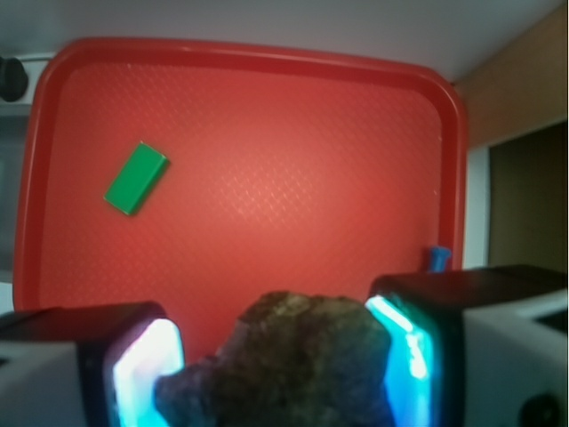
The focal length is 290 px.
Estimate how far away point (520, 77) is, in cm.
20.2
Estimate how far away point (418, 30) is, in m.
0.231
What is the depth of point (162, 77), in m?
0.273
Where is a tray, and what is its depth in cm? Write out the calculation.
Pixel: (267, 62)
Opposite edges: (21, 188), (464, 222)
Size in the image = sqrt((464 - 21)^2 + (222 - 188)^2) = 444 px
Actual size ≈ 41.1 cm
Depth = focal length * actual size / size in the image = 290 * 41.1 / 444 = 26.8 cm
